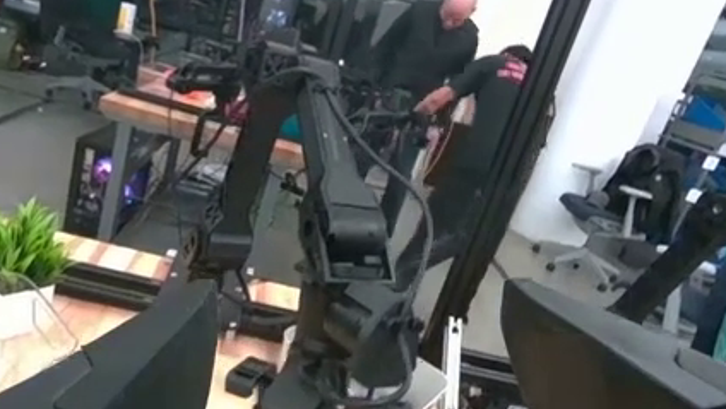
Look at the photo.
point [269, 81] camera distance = 2 feet
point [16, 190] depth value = 9 feet
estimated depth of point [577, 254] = 14 feet
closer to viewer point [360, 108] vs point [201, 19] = point [360, 108]
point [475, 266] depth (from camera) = 3 feet
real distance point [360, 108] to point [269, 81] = 5 feet
